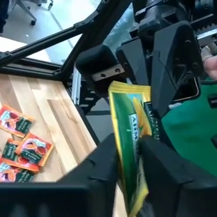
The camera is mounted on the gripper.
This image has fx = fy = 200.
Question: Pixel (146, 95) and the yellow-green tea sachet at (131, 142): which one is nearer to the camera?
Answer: The yellow-green tea sachet at (131, 142), I think.

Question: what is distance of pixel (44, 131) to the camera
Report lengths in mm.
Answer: Estimated at 503 millimeters.

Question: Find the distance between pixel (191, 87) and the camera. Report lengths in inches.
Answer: 9.2 inches from the camera.

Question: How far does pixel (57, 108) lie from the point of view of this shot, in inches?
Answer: Roughly 23.1 inches from the viewpoint.

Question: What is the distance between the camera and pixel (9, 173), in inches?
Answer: 14.6 inches from the camera.

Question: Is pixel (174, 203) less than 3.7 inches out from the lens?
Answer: Yes

